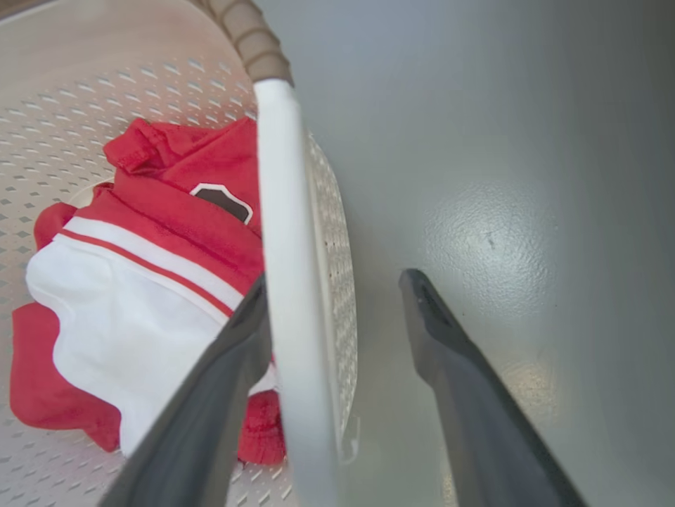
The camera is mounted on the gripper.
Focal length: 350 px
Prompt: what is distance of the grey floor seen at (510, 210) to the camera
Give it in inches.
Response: Roughly 7 inches from the viewpoint.

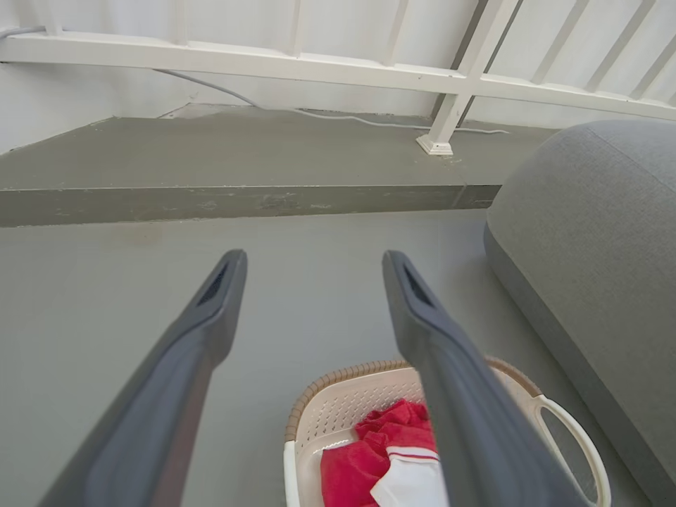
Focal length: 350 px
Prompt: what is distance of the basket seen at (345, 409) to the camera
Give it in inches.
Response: Roughly 15 inches from the viewpoint.

